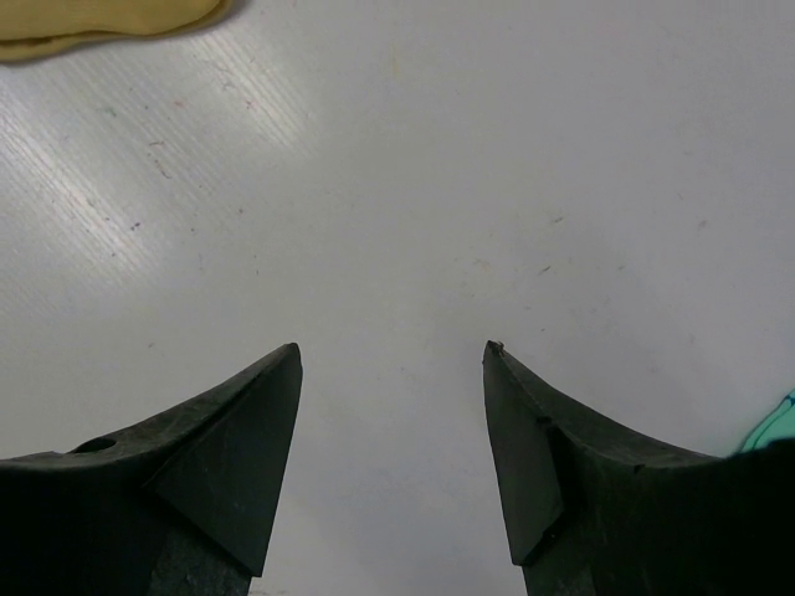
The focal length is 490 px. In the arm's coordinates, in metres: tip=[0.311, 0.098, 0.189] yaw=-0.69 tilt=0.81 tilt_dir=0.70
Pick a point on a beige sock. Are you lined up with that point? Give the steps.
Beige sock: at (37, 27)
Where the gripper would land if lowered straight down: (353, 301)
Error right in the picture ≈ -0.174 m
Error up in the picture ≈ 0.157 m
Picture right, in the arm's axes = (cos(yaw), sin(yaw)) = (cos(-0.69), sin(-0.69)) = (0.771, -0.637)
Picture up, in the arm's axes = (-sin(yaw), cos(yaw)) = (0.637, 0.771)
Move = error right * picture right + error up * picture up = -0.174 * (0.771, -0.637) + 0.157 * (0.637, 0.771) = (-0.034, 0.232) m
Goal = tip + move = (0.311, 0.098) + (-0.034, 0.232) = (0.277, 0.330) m
Distance to move = sqrt((-0.034)^2 + 0.232^2) = 0.234 m
Lined up (within 0.02 m)? 0.234 >= 0.02, so no
